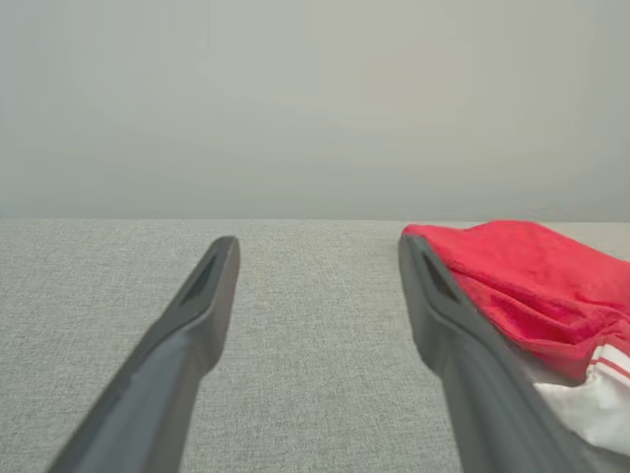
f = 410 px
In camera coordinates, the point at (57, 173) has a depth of 59.5cm.
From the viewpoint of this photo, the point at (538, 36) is 55.3cm away.
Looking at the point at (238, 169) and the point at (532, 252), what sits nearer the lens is the point at (532, 252).
